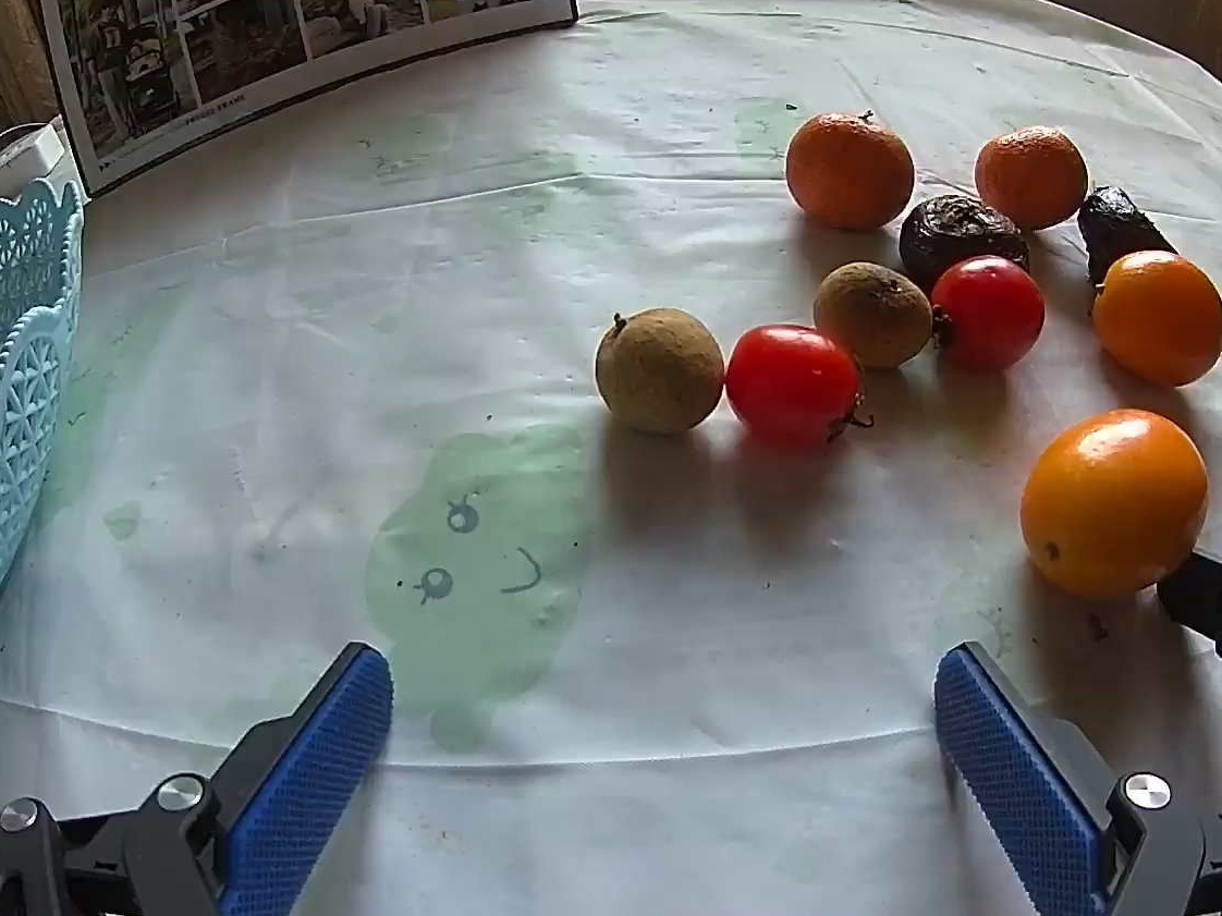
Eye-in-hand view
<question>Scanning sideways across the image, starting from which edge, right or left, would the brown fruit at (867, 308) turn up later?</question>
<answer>left</answer>
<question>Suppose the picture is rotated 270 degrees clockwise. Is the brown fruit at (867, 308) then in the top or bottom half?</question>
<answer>top</answer>
